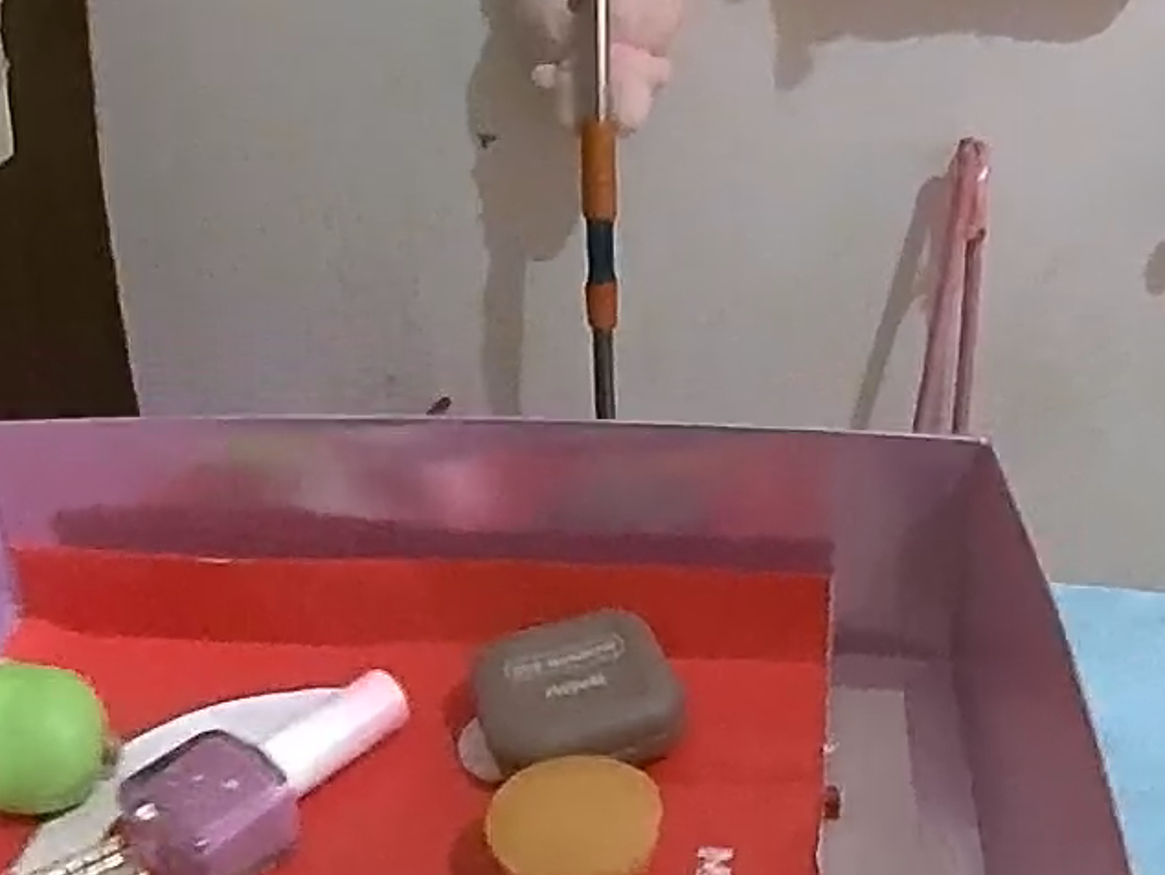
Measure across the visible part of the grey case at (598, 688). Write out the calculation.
True size ≈ 5.0 cm
Endpoints: (472, 706), (678, 678)
Apparent size = √((678 - 472)² + (706 - 678)²) = 208 px
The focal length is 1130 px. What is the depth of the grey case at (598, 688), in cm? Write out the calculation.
Distance from the camera = focal length · true size / apparent size = 1130 · 5.0 / 208 = 27.2 cm
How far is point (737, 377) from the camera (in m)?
1.29
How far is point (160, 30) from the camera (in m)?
1.14
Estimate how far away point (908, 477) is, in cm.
28.7
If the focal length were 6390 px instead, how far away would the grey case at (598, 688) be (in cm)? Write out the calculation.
Distance from the camera = focal length · true size / apparent size = 6390 · 5.0 / 208 = 153.6 cm
